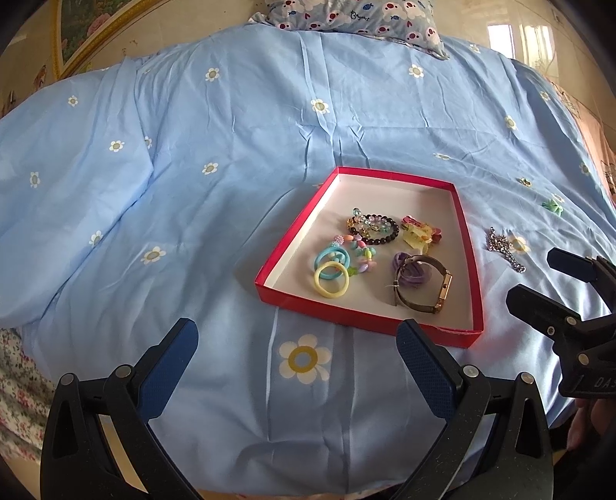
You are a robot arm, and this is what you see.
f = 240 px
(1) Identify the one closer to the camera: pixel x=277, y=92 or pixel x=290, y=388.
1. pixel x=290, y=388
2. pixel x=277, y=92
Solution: 1. pixel x=290, y=388
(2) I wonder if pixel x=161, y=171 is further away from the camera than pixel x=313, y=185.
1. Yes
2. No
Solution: 1. Yes
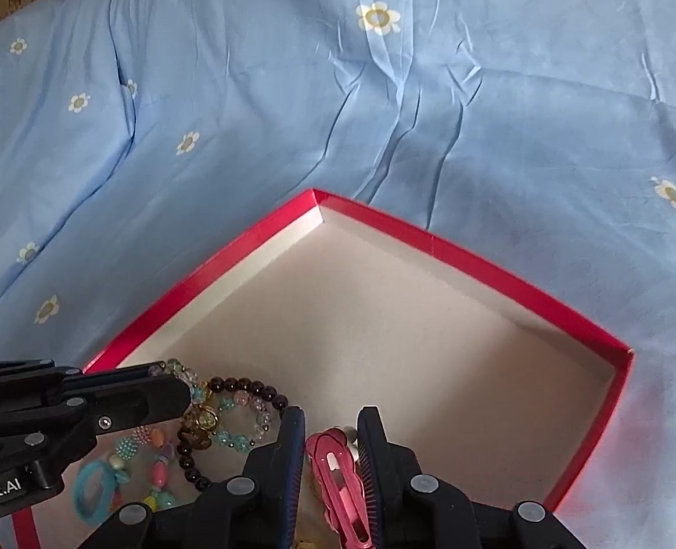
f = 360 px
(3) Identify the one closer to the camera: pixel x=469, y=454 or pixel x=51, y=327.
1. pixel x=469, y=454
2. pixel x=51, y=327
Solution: 1. pixel x=469, y=454
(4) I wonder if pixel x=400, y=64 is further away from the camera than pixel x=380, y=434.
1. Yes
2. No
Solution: 1. Yes
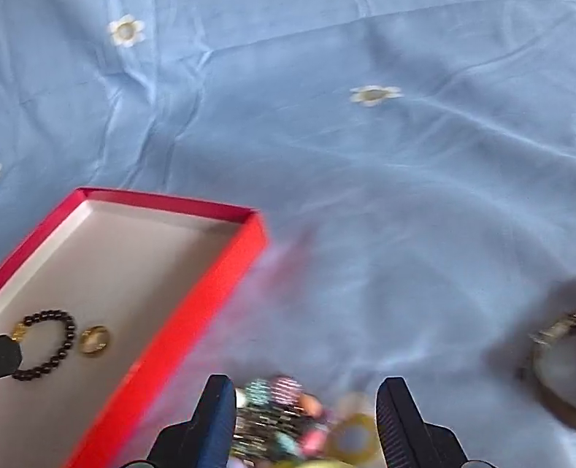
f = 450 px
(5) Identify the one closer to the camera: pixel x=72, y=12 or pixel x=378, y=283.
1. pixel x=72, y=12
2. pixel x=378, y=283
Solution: 2. pixel x=378, y=283
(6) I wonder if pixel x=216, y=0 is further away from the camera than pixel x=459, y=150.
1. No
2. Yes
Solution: 2. Yes
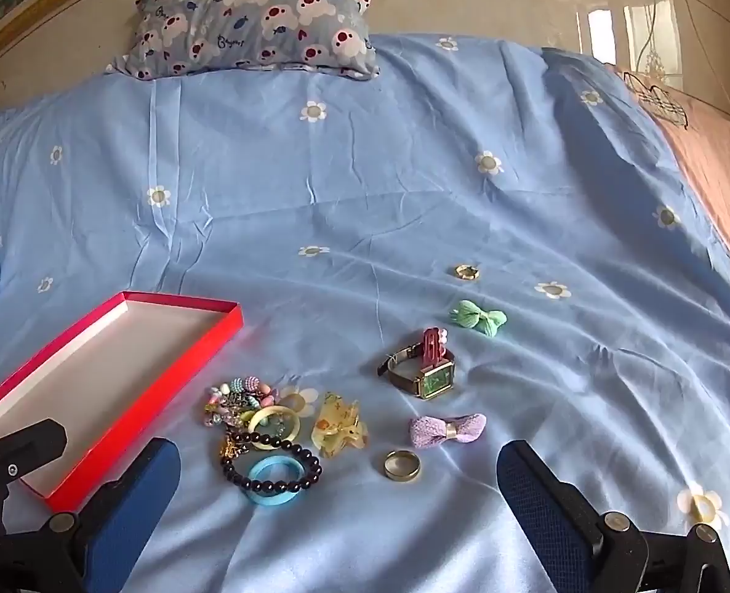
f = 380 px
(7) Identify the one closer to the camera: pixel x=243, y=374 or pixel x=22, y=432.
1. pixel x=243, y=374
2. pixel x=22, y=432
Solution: 2. pixel x=22, y=432
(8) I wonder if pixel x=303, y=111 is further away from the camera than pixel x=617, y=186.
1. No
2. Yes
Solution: 2. Yes
